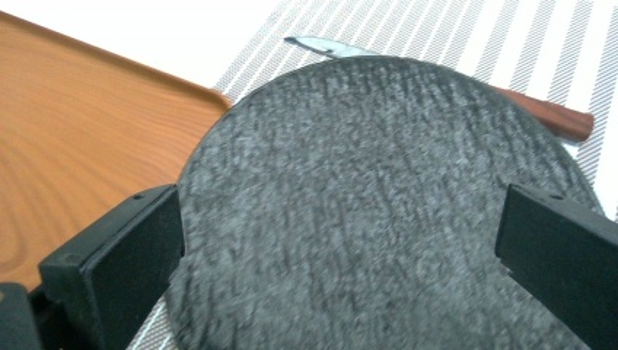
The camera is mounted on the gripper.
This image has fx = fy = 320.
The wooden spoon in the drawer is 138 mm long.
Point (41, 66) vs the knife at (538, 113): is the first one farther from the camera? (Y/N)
Y

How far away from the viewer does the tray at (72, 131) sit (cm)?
about 22.3 centimeters

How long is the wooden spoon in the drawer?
The wooden spoon is 138 mm long.

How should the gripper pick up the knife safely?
Grip it by the handle and keep the blade pointed away from people.

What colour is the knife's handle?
The knife's handle is reddish brown.

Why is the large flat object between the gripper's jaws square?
It's round, not square.

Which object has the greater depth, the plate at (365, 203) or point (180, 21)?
point (180, 21)

